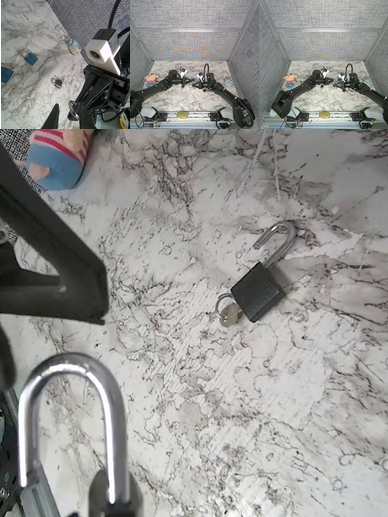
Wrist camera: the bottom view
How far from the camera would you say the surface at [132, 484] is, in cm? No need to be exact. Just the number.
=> 8
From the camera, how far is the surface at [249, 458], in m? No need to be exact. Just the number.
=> 0.26
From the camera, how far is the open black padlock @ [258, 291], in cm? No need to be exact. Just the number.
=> 28
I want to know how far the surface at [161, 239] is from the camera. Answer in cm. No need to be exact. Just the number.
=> 38
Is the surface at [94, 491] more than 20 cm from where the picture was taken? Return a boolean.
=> false
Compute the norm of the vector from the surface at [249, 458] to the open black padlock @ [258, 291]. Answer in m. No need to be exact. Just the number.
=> 0.10
